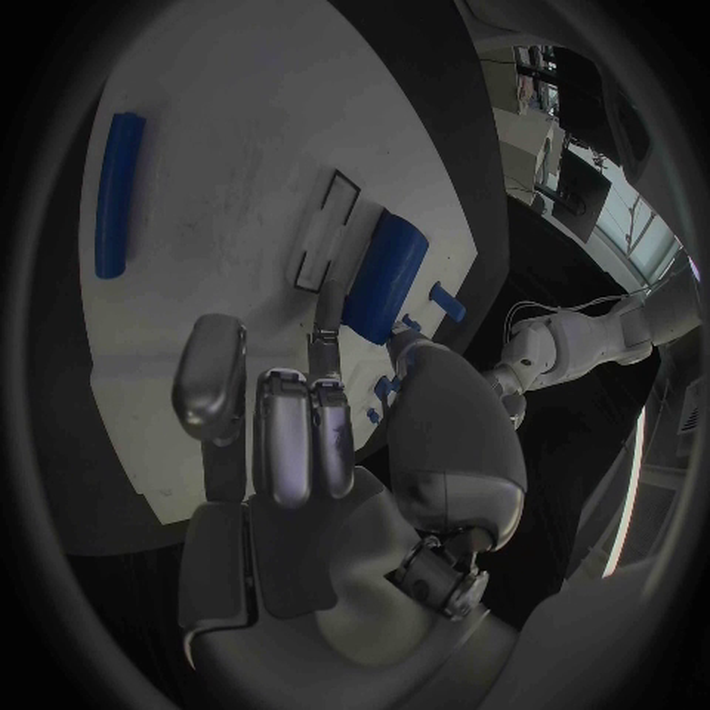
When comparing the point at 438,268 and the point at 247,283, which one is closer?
the point at 247,283

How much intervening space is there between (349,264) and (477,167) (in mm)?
196

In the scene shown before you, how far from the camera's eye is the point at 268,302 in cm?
11.5

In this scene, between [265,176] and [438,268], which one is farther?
[438,268]

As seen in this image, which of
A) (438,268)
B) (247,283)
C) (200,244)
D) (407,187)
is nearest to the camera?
(200,244)

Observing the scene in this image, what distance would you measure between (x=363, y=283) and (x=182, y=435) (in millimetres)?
150

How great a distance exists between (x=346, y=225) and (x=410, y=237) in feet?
0.125

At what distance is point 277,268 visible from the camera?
0.351 ft

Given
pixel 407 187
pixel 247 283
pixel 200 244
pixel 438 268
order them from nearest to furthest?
pixel 200 244 → pixel 247 283 → pixel 407 187 → pixel 438 268

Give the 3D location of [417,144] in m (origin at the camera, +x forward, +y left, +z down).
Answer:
(0.111, -0.050, -0.125)

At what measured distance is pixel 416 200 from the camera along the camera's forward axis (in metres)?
0.139

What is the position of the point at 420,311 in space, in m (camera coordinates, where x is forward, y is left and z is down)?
(0.231, -0.086, -0.042)

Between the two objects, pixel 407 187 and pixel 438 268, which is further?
pixel 438 268

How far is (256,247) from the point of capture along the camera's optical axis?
0.093 meters

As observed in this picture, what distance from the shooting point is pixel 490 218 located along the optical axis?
0.786ft

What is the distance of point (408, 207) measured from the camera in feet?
0.455

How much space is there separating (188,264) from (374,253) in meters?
0.104

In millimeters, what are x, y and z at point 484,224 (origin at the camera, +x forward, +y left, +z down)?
(236, -203, -158)

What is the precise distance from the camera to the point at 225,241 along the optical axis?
81 mm

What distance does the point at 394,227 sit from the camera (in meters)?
0.108

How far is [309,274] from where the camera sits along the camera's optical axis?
0.361 ft

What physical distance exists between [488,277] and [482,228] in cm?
17.8
